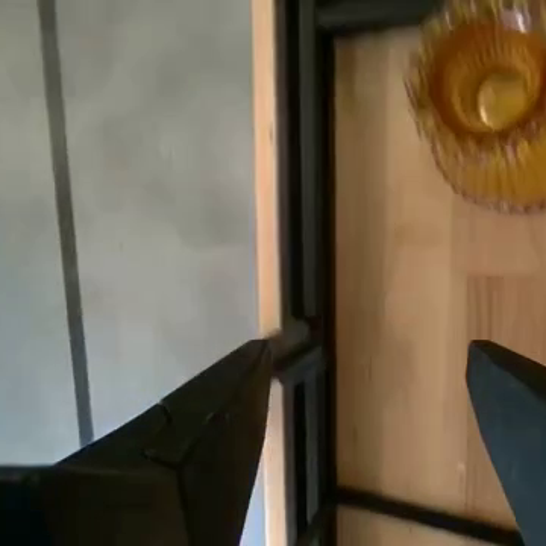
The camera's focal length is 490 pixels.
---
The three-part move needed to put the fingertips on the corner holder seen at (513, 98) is 3.5 cm to the right, 5.3 cm up and 3.3 cm forward.
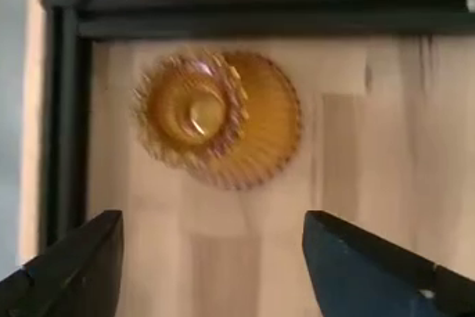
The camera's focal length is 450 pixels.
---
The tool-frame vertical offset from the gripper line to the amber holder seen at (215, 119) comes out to 1.1 cm up.
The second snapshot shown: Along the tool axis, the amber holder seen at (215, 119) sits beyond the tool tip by 5.4 cm.
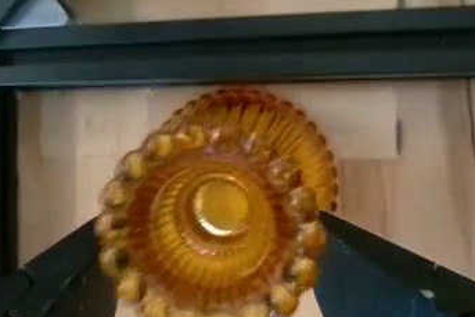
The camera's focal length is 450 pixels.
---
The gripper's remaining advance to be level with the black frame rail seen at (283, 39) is 5.3 cm.
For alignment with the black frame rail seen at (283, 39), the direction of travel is right.
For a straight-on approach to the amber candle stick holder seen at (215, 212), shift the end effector 0.3 cm to the left and 1.2 cm up.
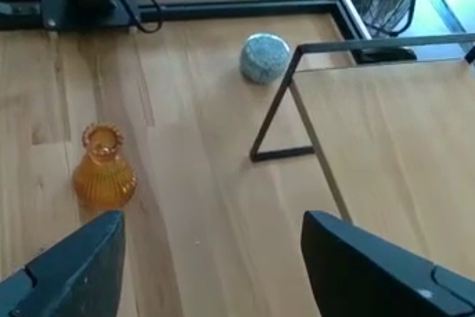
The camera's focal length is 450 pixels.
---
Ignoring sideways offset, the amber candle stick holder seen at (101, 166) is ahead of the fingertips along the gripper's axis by 31.8 cm.
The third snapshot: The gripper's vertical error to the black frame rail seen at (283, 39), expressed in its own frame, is 3.8 cm up.
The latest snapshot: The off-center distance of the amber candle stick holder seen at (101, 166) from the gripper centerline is 8.8 cm to the left.
